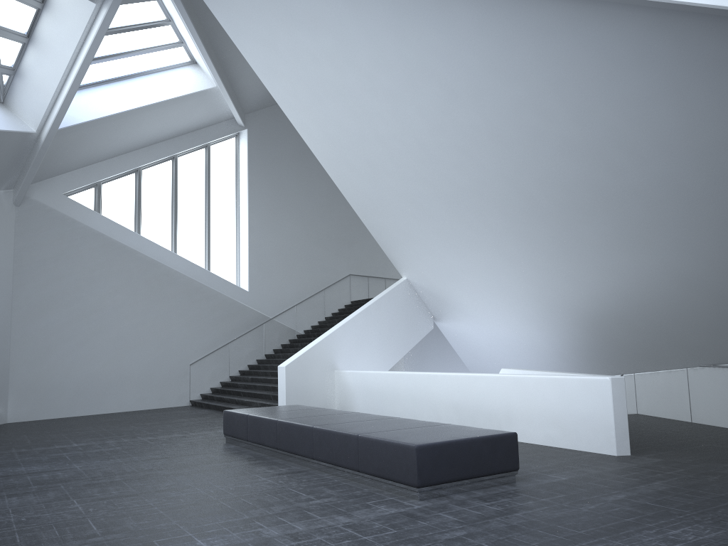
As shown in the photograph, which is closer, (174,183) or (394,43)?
(394,43)

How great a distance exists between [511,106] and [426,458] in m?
5.59

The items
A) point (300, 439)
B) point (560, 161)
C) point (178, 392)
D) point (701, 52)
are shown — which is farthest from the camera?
point (178, 392)

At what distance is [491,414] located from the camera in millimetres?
10940

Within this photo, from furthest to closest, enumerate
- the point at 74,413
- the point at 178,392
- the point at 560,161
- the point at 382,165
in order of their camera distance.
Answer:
the point at 178,392 > the point at 74,413 > the point at 382,165 > the point at 560,161

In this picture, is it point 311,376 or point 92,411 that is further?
point 92,411

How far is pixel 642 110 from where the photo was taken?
7.96m

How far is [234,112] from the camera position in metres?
21.1

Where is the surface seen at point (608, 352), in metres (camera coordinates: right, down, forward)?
(5.50, 1.79, 14.15)

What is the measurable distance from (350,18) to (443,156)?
310 cm

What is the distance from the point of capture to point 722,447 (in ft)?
30.6

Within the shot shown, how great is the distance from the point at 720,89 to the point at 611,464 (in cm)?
474

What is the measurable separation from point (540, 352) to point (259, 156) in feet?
40.2

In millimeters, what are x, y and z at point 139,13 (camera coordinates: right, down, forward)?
(-5719, -6607, 16075)

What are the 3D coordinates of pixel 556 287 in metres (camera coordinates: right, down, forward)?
(4.05, 0.31, 13.29)

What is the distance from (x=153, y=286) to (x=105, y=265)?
1.63m

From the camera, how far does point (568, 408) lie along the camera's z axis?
955 cm

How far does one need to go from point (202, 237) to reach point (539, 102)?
14806 millimetres

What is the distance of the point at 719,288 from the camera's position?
9.79 m

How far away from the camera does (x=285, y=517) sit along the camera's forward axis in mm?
6022

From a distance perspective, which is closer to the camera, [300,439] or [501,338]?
[300,439]

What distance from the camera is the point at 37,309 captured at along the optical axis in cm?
1667

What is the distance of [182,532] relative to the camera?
5641 mm
